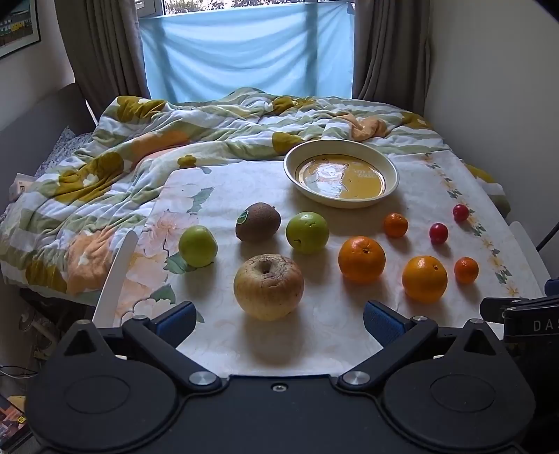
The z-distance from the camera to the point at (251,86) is 1.39 meters.
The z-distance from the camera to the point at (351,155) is 0.48 meters.
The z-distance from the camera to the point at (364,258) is 0.28 meters.
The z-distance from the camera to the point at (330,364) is 0.24 meters.
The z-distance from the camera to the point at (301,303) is 0.29 meters.
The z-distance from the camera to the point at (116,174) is 0.84 meters.
